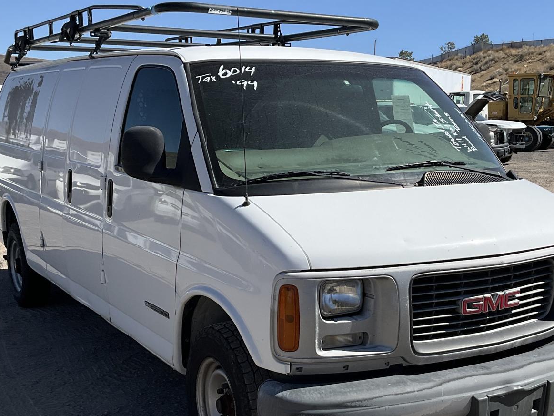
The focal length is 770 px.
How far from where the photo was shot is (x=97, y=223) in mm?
5053

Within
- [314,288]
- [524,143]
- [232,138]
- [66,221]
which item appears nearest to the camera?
[314,288]

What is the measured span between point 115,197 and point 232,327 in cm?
154

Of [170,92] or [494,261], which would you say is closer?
[494,261]

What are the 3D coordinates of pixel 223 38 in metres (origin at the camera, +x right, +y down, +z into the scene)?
(-0.50, -1.58, 7.33)

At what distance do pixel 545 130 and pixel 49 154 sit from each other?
29.0 meters

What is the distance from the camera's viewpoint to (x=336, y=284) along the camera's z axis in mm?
3239

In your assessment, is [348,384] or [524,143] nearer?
[348,384]

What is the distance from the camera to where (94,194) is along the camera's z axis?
5.08 metres

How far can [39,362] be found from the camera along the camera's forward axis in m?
5.71

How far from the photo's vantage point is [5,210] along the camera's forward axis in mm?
7546

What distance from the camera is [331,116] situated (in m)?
4.41

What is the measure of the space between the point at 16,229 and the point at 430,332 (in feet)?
16.2

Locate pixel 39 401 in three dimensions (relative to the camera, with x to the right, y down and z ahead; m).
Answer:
(-1.53, 1.25, 5.00)

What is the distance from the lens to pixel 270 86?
14.3 feet

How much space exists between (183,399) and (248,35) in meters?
3.31

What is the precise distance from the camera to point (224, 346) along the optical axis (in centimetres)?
354

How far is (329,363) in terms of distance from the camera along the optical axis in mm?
3255

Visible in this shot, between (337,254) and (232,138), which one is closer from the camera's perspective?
(337,254)

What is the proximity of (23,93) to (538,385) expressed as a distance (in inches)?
209

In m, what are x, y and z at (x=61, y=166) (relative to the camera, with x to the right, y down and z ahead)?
(-1.56, -0.30, 5.71)

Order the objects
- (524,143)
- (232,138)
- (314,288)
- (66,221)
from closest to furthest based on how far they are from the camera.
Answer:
1. (314,288)
2. (232,138)
3. (66,221)
4. (524,143)

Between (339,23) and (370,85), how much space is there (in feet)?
4.40
